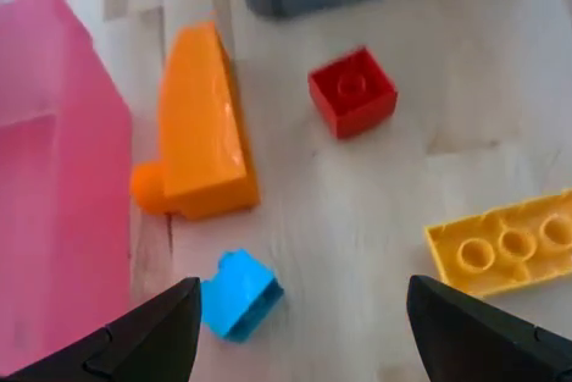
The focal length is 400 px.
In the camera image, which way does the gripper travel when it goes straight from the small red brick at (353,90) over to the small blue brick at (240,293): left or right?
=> Left
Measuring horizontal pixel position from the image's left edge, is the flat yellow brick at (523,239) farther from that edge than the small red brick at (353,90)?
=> Yes
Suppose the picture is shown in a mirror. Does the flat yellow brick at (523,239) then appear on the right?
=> No
